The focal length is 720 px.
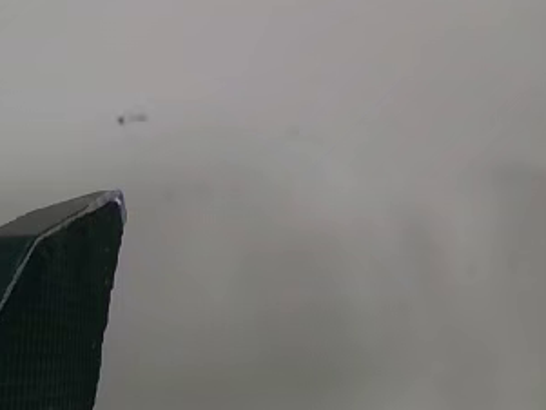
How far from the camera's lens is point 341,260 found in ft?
0.603

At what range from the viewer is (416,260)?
0.601ft

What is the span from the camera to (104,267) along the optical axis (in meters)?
0.096

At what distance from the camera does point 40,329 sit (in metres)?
0.075

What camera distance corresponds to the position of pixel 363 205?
0.195 m

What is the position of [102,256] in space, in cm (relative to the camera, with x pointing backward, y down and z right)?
(-9.5, 0.7, -2.2)

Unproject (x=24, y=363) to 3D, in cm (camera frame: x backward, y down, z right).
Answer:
(-7.1, 1.5, -2.4)

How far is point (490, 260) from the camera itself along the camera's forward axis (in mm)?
182

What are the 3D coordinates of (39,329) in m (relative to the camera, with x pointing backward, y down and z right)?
(-0.075, 0.013, -0.024)

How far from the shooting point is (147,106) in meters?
0.226

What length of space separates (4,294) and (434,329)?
12.2cm

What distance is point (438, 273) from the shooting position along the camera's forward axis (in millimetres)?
181

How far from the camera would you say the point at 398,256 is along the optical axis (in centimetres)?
18.4
